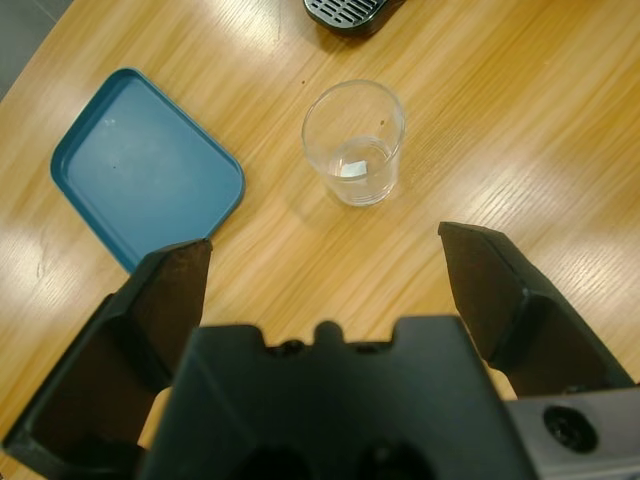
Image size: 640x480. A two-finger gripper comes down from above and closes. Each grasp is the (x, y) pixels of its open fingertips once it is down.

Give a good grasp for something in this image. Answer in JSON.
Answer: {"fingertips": [[154, 112], [175, 81]]}

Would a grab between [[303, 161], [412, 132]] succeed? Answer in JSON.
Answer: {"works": true}

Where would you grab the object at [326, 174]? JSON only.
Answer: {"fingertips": [[302, 164], [413, 128]]}

